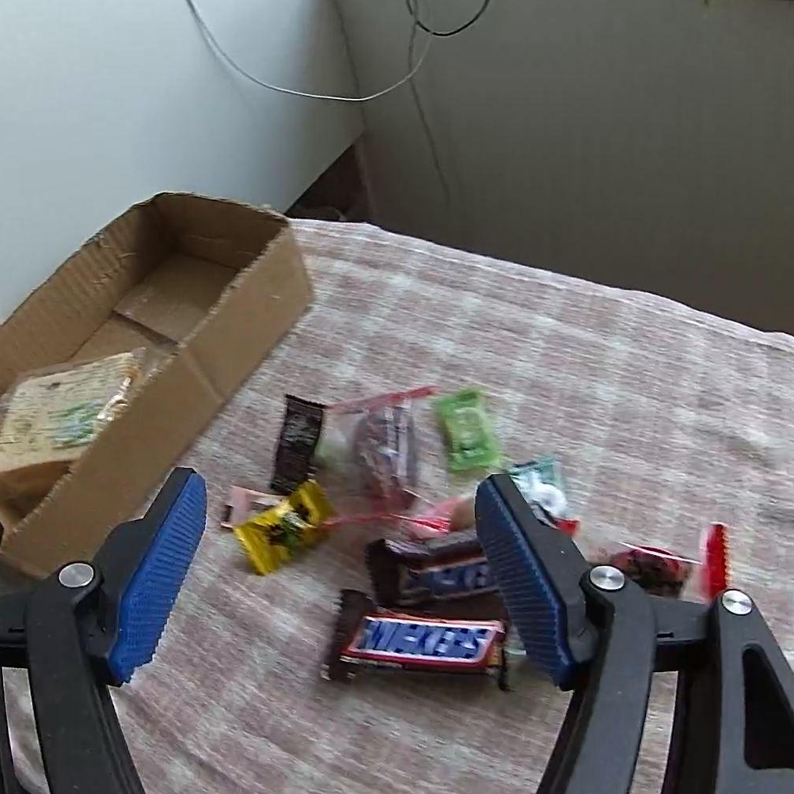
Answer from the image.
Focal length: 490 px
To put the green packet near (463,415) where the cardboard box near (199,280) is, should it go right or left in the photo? left
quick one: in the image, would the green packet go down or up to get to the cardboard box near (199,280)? up
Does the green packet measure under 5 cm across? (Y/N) Y
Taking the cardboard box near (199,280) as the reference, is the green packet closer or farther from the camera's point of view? closer
